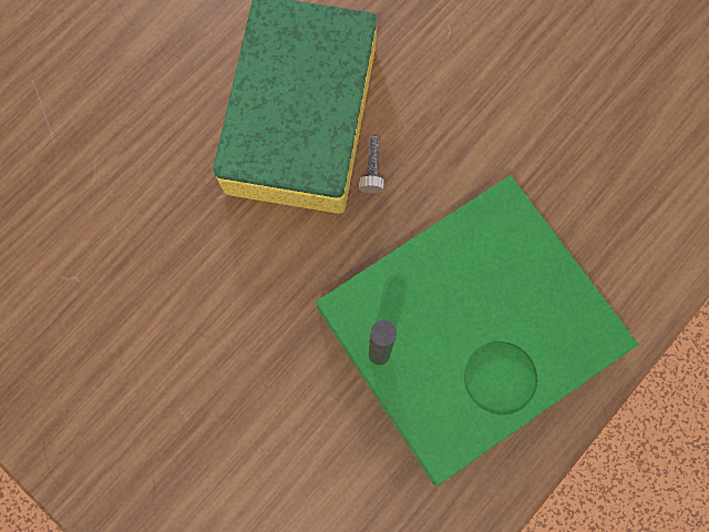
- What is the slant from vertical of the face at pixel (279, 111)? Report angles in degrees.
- ~90°
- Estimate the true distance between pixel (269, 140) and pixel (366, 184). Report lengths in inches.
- ~2 in
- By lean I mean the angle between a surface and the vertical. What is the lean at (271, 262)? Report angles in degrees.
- ~90°
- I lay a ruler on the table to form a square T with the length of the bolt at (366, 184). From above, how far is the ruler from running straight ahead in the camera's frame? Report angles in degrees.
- ~87°
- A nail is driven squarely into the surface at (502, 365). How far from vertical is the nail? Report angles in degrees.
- ~0°
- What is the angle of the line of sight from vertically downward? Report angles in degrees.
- ~14°
